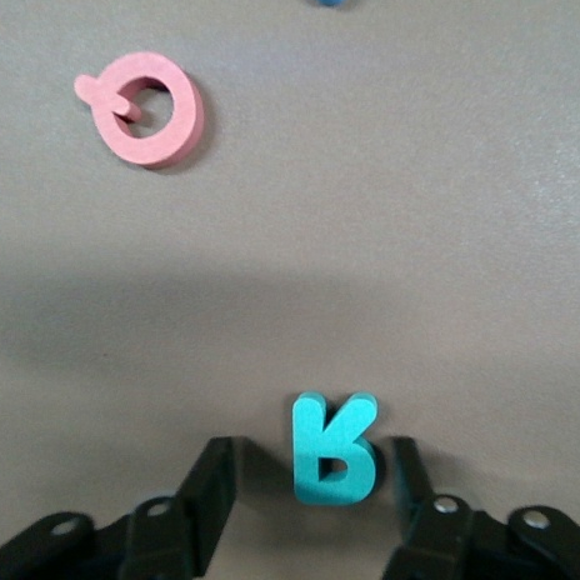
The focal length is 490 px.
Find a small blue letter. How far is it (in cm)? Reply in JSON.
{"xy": [339, 441], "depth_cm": 14.7}
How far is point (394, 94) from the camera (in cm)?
14.5
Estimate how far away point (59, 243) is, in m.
0.158
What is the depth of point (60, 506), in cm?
16.5
